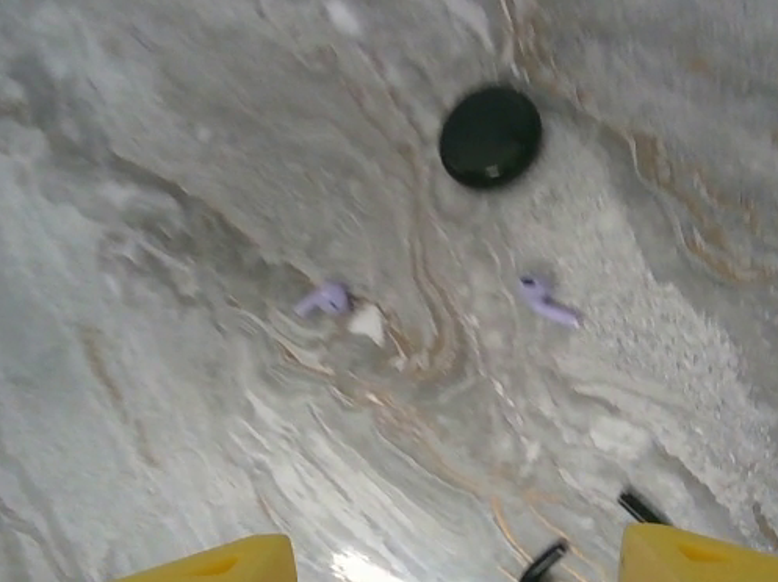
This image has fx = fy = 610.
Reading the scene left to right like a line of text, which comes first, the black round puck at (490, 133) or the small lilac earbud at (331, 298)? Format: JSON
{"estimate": "the small lilac earbud"}
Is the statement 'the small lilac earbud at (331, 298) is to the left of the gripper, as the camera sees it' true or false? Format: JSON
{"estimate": "true"}
